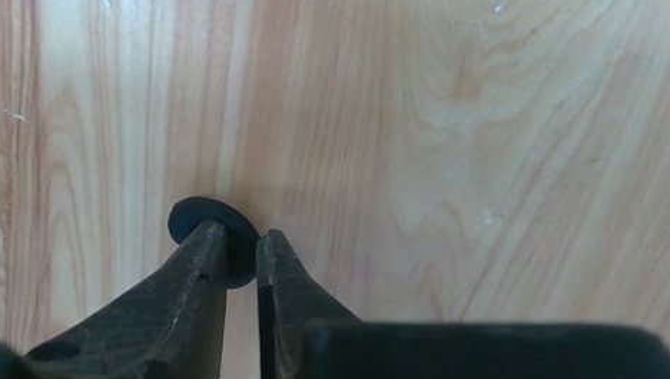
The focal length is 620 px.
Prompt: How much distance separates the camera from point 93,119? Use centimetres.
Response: approx. 14.9 centimetres

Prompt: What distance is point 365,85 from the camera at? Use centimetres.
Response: approx. 14.4 centimetres

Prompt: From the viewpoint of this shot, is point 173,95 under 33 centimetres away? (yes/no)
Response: yes

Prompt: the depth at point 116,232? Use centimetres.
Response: approx. 16.3 centimetres

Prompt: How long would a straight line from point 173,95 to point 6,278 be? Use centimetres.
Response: approx. 8.0 centimetres

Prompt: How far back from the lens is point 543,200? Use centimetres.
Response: approx. 15.7 centimetres

